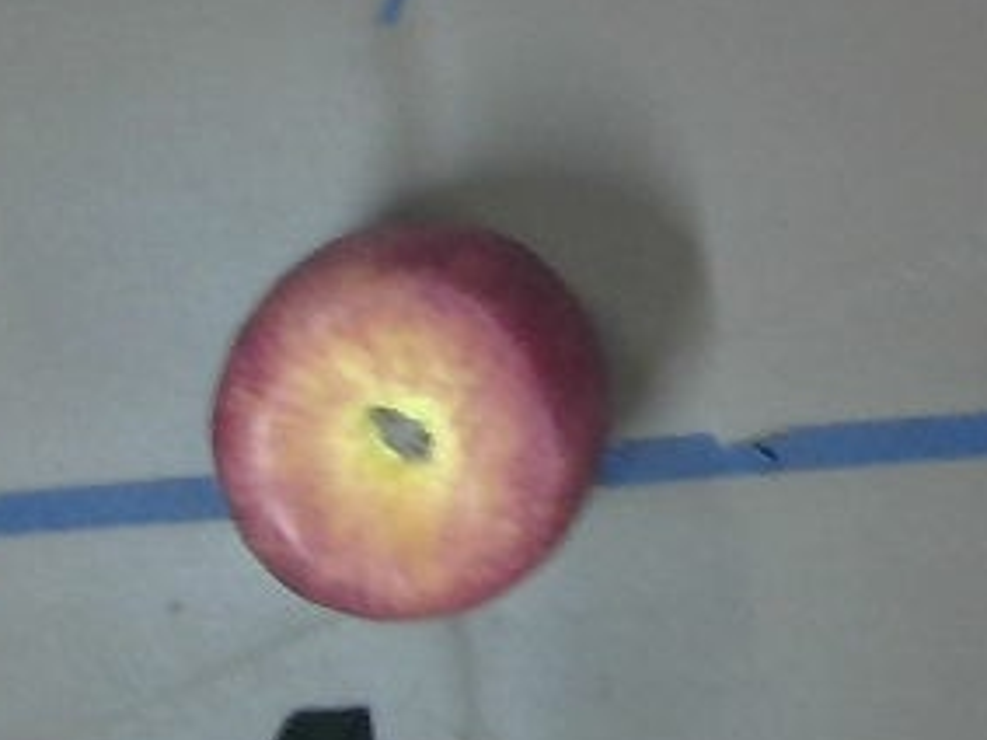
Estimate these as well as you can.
the red apple how wide 7.1 centimeters
